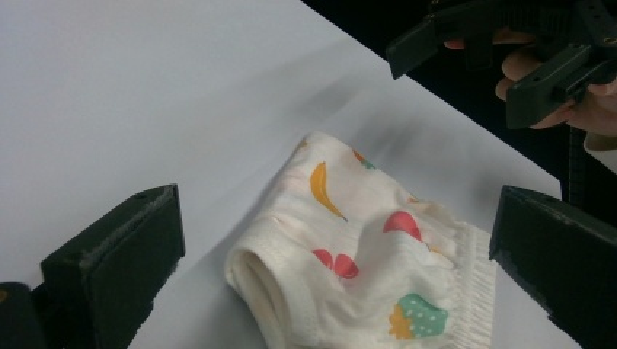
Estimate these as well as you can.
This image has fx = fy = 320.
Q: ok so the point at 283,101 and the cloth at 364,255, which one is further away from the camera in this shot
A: The point at 283,101, by depth.
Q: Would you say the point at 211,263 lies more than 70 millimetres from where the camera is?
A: yes
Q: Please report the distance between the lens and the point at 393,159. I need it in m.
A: That's 0.284 metres.
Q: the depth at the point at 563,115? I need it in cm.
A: Maybe 22.7 centimetres.
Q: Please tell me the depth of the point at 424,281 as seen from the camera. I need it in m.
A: Close to 0.152 metres.
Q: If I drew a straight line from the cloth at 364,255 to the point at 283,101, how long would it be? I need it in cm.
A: 15.6 centimetres or so.
